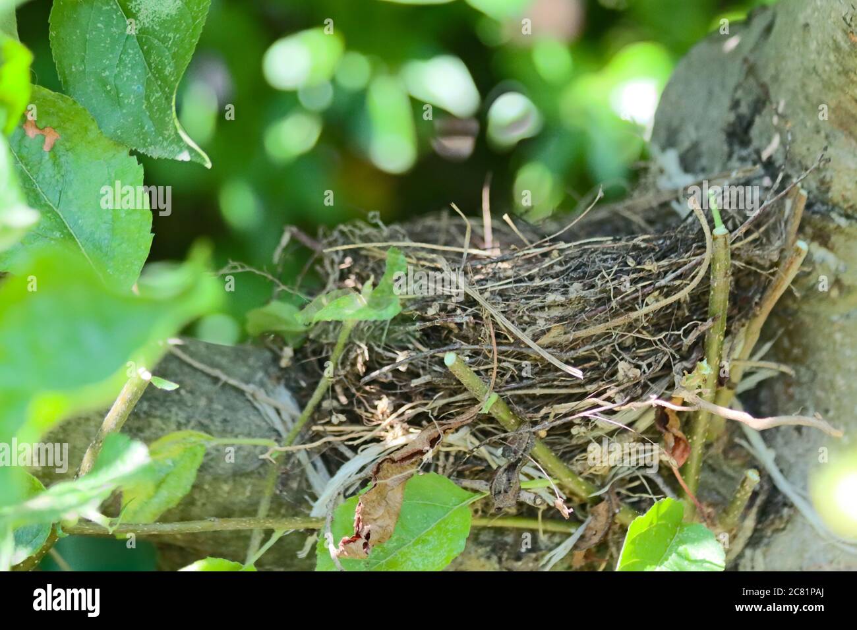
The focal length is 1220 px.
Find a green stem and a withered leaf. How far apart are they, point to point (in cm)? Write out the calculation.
Green stem: pixel (281, 524), depth ≈ 32.0 cm
Withered leaf: pixel (390, 492), depth ≈ 29.9 cm
Gap across the image ≈ 3.1 cm
Depth gap = 32.0 − 29.9 = 2.1 cm
Straight-line distance = √(gap across the image² + depth gap²) = √(3.1² + 2.1²) = 3.7 cm
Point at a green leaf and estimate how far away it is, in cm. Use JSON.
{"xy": [413, 530], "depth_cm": 30.4}
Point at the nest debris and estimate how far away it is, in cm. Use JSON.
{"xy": [548, 317], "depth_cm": 33.0}
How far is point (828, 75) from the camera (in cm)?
32.9
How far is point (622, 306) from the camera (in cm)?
33.0
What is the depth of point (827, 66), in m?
0.328
